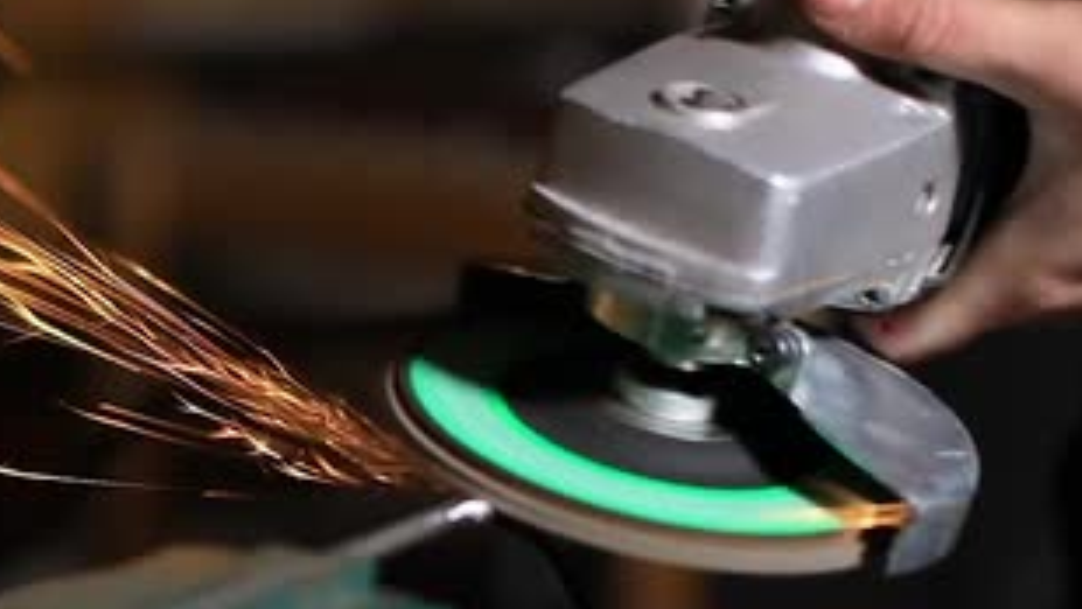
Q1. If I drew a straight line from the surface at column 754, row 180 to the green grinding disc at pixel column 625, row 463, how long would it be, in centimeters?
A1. Roughly 8.2 cm in a straight line.

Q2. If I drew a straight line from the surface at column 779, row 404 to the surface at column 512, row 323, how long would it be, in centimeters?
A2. Roughly 6.8 cm in a straight line.

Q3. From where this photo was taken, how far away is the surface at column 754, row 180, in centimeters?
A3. 63.2 cm from the camera.

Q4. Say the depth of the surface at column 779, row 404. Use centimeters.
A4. The depth is 72.3 cm.

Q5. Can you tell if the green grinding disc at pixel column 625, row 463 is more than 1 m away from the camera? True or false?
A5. False

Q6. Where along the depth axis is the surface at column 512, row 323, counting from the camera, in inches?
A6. Maybe 29.3 in.

